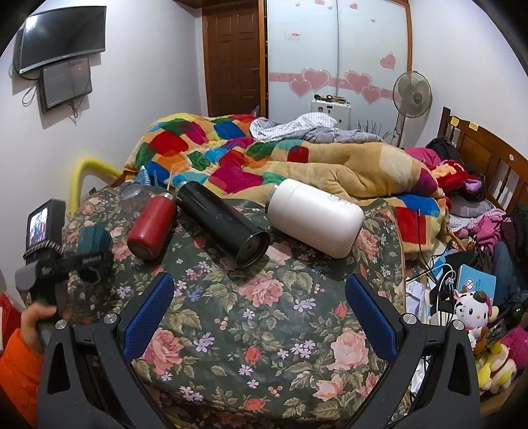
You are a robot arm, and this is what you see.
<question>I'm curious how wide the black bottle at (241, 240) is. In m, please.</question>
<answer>0.06 m</answer>
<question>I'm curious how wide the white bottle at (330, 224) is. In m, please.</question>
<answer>0.08 m</answer>
